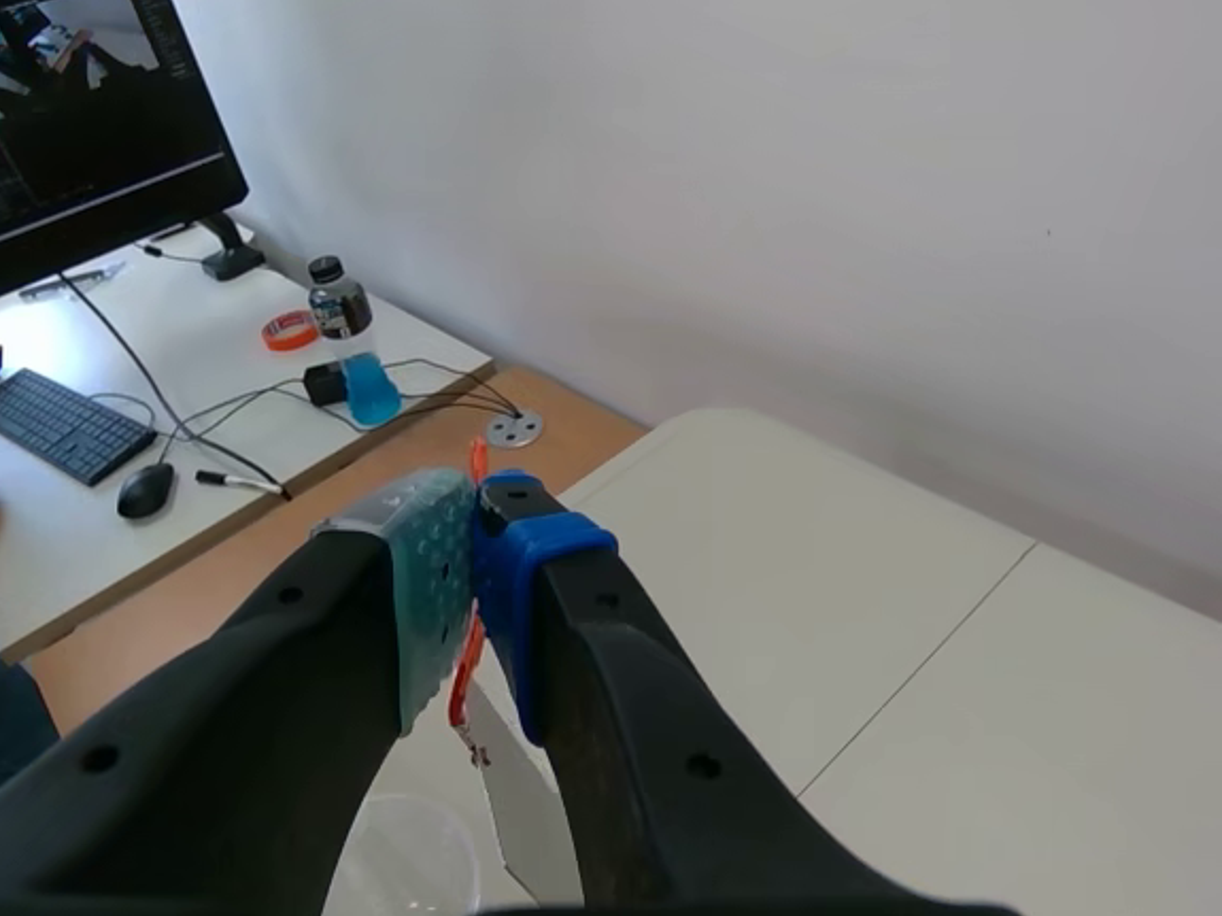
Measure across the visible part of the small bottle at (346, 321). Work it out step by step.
Real size ≈ 22.8 cm
Edges: (322, 258), (385, 422)
Apparent size = sqrt((385 - 322)^2 + (422 - 258)^2) = 176 px
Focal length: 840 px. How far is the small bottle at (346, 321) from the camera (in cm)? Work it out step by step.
Distance from the camera = focal length * real size / apparent size = 840 * 22.8 / 176 = 108.8 cm
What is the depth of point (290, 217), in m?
1.520
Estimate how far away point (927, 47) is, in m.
0.540
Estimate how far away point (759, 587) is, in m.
0.525
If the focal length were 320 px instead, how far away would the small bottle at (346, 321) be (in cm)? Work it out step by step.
Distance from the camera = focal length * real size / apparent size = 320 * 22.8 / 176 = 41.5 cm
